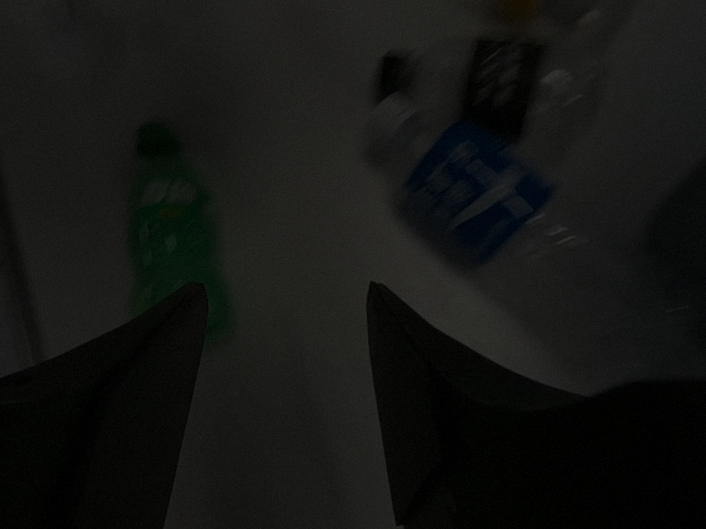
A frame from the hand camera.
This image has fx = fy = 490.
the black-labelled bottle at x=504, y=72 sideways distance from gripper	12.2 cm right.
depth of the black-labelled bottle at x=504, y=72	28.7 cm.
